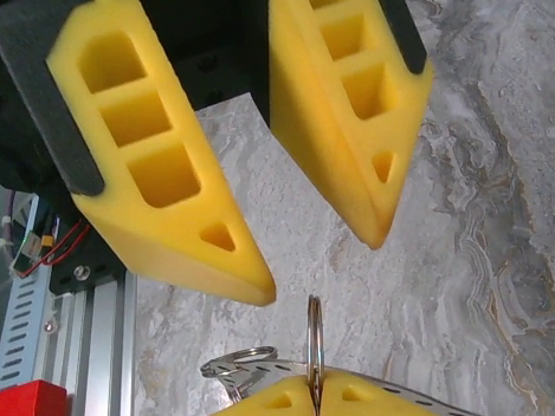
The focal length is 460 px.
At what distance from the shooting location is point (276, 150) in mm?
440

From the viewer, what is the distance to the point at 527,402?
25.3cm

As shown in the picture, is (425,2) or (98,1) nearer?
(98,1)

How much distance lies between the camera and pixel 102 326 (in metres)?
0.385

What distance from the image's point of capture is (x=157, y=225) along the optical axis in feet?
0.274

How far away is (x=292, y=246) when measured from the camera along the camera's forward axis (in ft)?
1.214

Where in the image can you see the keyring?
(313, 337)

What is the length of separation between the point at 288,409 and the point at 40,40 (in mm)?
77

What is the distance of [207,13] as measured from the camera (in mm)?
127

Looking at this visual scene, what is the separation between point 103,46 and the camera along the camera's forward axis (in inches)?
3.50

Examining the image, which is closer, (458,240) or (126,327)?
(458,240)

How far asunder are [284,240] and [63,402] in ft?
0.669

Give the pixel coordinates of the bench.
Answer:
(498,179)

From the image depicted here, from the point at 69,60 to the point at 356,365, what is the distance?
265 mm

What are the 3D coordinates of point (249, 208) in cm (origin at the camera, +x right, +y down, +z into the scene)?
(-2.4, 0.1, 40.9)

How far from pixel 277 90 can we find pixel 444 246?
0.245 metres

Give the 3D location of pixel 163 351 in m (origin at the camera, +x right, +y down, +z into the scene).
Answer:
(-0.086, 0.109, 0.352)

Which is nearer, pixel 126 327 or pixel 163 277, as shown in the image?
pixel 163 277

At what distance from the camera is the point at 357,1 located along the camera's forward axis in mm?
98
